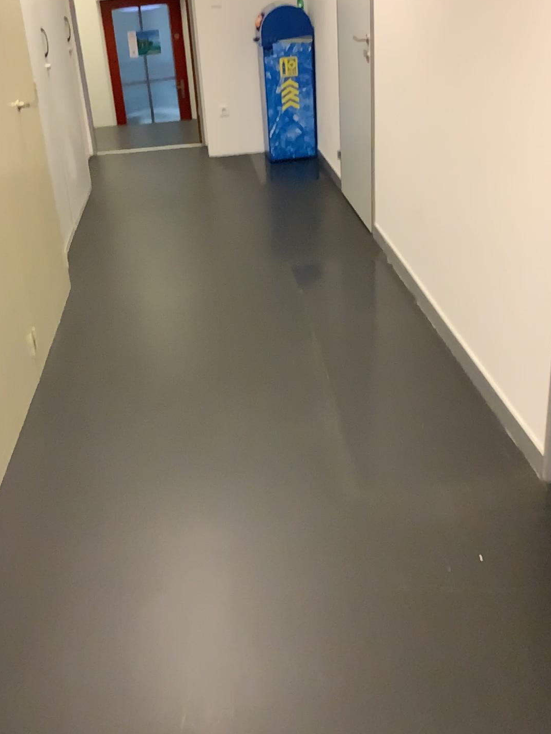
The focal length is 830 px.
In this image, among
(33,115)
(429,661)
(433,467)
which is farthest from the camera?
(33,115)

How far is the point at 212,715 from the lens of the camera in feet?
5.78

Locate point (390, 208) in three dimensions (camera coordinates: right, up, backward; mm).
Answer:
(571, 786, -4089)

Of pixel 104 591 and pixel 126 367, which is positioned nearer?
pixel 104 591

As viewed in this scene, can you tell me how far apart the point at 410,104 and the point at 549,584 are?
2.24 metres

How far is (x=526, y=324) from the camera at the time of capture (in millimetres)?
2416

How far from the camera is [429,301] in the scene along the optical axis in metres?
3.53

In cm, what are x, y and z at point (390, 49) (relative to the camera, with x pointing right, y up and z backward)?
(53, 145, -374)

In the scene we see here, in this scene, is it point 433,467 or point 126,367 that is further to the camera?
point 126,367

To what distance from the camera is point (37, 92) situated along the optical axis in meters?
3.69

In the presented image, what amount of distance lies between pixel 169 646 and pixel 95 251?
119 inches

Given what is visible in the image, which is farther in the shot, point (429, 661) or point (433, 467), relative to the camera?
point (433, 467)

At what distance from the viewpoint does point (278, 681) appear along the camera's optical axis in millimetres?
1837

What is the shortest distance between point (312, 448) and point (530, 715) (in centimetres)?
112

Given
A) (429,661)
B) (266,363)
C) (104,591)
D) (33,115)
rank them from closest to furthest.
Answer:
(429,661), (104,591), (266,363), (33,115)

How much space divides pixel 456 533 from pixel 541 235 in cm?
84

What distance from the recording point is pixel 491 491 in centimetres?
242

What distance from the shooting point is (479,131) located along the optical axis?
8.78 feet

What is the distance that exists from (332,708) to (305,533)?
0.58m

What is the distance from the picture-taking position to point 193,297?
3.87 meters

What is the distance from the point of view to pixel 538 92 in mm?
2169

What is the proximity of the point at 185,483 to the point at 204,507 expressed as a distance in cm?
14

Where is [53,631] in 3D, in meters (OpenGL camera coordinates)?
(-0.54, -0.64, -2.01)
